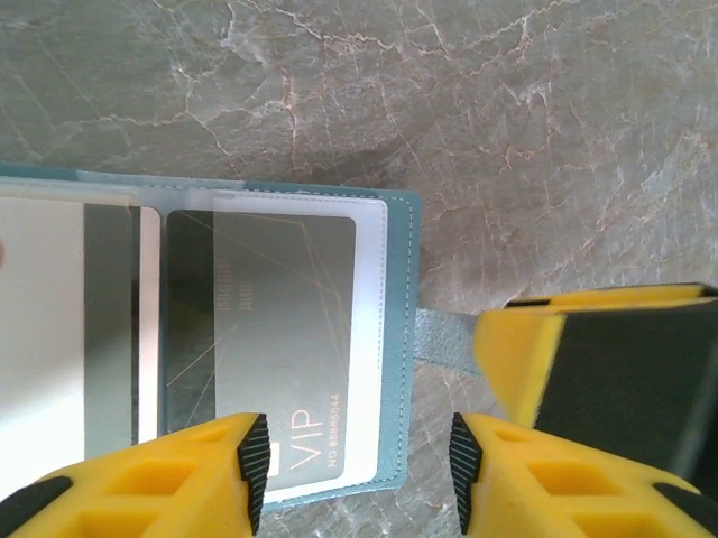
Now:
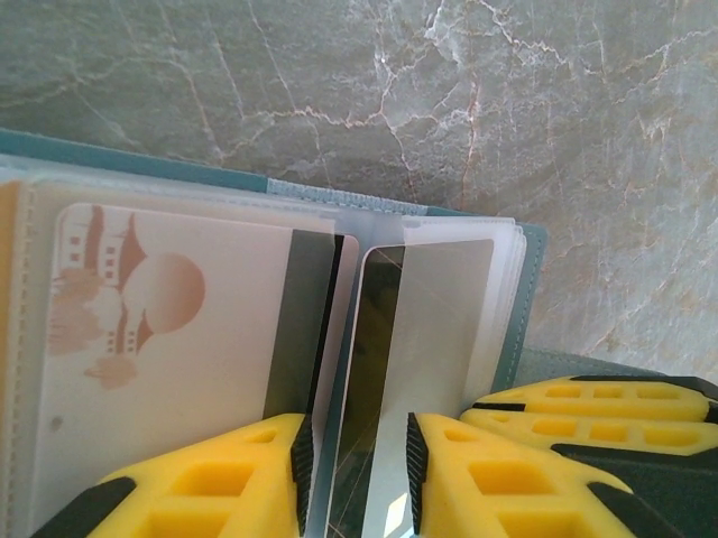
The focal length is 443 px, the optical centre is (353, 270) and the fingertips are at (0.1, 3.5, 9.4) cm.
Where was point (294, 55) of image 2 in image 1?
[91, 76]
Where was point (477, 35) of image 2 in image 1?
[279, 37]
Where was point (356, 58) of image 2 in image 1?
[152, 72]
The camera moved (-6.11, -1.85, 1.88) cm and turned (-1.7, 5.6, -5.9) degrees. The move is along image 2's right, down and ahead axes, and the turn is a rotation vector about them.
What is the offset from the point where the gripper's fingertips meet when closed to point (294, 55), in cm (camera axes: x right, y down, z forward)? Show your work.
Match in image 1: (91, 76)
Lens distortion: small
Without the rotation = (91, 76) rotated by (1.7, -5.6, 5.9) degrees = (49, 16)
Parallax in x = 49 − 294 = -245 px
Pixels from centre = 49 − 353 = -304 px
Depth = (focal length × move right − pixels from centre × move ahead) / parallax = (443 × (-6.11) − (-304) × 1.88) / (-245) = (-2706.73 − (-571.52)) / (-245) = -2135.21 / (-245) = 8.7 cm
Right of the camera = (x − centre x) × depth / focal length = (294 − 353) × 8.7 / 443 = -1.2 cm
Down from the camera = (y − centre y) × depth / focal length = (55 − 270) × 8.7 / 443 = -4.2 cm
Offset = (right, down, depth) − fingertips = (-1.2, -4.2, 8.7) − (0.1, 3.5, 9.4) = (-1.3, -7.7, -0.7) cm
Between the fingers? no
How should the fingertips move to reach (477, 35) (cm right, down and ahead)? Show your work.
Match in image 1: (279, 37)
Lens distortion: small
Without the rotation = (279, 37) rotated by (1.7, -5.6, 5.9) degrees = (258, 6)
Parallax in x = 258 − 477 = -219 px
Pixels from centre = 258 − 353 = -95 px
Depth = (focal length × move right − pixels from centre × move ahead) / parallax = (443 × (-6.11) − (-95) × 1.88) / (-219) = (-2706.73 − (-178.6)) / (-219) = -2528.13 / (-219) = 11.5 cm
Right of the camera = (x − centre x) × depth / focal length = (477 − 353) × 11.5 / 443 = 3.2 cm
Down from the camera = (y − centre y) × depth / focal length = (35 − 270) × 11.5 / 443 = -6.1 cm
Offset = (right, down, depth) − fingertips = (3.2, -6.1, 11.5) − (0.1, 3.5, 9.4) = (3.1, -9.6, 2.1) cm
Between the fingers? no
